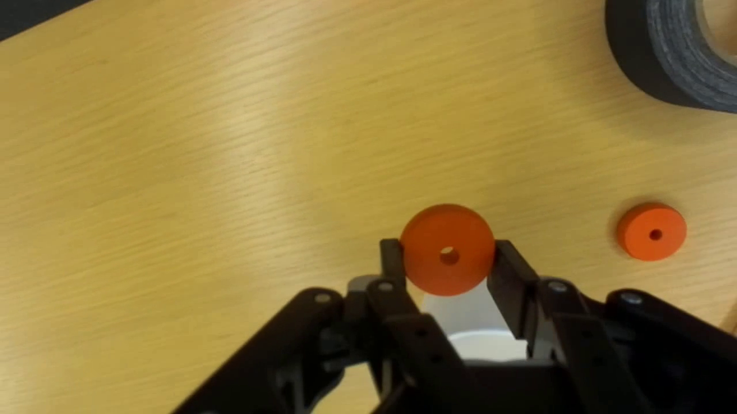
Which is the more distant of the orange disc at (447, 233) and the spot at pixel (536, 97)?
the spot at pixel (536, 97)
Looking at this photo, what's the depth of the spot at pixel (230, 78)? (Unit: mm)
273 mm
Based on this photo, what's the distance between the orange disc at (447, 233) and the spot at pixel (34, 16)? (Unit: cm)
30.4 cm
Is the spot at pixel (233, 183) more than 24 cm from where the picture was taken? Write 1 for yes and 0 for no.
1
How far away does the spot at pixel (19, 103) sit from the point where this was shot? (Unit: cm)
29.7 cm
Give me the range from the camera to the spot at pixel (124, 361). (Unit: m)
0.362 m
